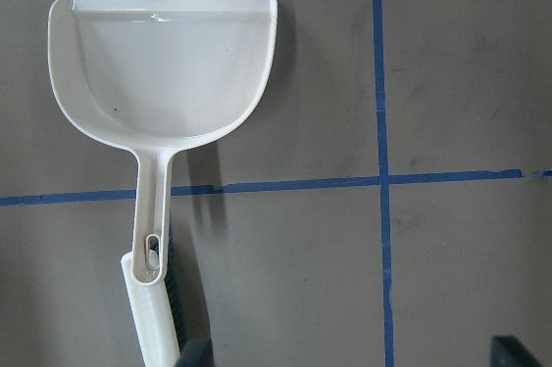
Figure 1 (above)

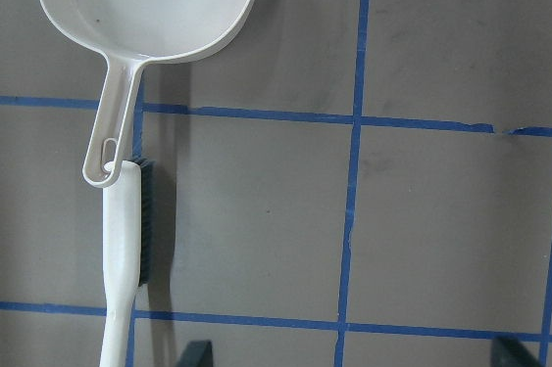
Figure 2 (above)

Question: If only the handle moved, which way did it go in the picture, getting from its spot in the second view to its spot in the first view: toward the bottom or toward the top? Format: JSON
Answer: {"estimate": "toward the bottom"}

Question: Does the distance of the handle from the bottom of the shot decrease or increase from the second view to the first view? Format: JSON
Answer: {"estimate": "decrease"}

